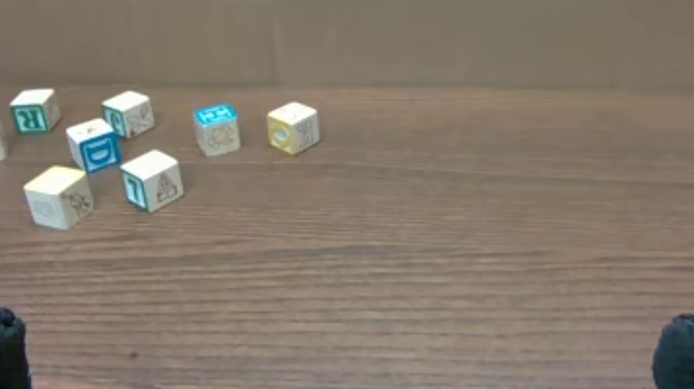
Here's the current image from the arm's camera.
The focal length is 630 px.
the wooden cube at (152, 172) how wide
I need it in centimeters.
4.0

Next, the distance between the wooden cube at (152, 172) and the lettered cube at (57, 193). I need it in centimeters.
6.4

